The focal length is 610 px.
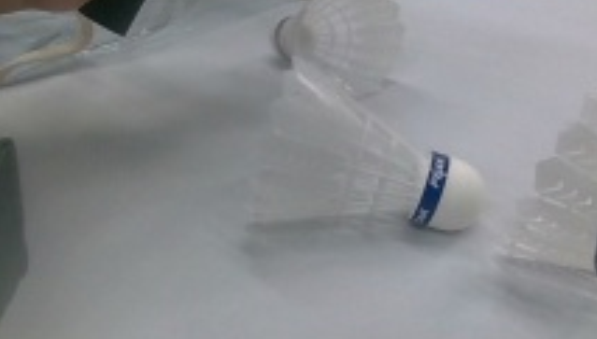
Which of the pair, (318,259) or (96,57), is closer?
(318,259)

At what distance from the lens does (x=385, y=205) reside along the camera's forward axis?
214mm

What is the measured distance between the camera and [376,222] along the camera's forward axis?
0.228 metres

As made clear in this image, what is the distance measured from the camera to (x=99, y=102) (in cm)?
32.4

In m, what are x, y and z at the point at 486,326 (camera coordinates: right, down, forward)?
(0.054, 0.045, 0.186)

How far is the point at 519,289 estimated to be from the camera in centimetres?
19.8

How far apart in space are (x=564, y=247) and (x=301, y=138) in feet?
0.278

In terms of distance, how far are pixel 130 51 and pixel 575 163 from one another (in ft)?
0.944

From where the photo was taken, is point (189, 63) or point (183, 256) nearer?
point (183, 256)

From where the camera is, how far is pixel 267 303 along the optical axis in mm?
196

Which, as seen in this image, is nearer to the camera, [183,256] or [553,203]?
[553,203]

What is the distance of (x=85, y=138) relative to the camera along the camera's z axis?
289 millimetres

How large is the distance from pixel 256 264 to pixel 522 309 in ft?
0.276

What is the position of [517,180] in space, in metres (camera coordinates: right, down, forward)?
(0.086, 0.004, 0.249)

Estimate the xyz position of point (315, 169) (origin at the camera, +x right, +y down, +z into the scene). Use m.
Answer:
(0.005, 0.000, 0.204)

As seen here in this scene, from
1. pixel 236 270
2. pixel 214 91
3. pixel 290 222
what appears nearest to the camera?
pixel 236 270

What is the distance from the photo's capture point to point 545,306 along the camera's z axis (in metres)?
0.192

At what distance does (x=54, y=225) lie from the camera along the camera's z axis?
233 mm

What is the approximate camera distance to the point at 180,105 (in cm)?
31.6

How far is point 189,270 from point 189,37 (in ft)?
0.753

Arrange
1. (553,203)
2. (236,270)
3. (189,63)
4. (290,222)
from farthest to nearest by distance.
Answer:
(189,63), (290,222), (236,270), (553,203)

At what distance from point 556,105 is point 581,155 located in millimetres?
136

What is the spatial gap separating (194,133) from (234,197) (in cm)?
5.9
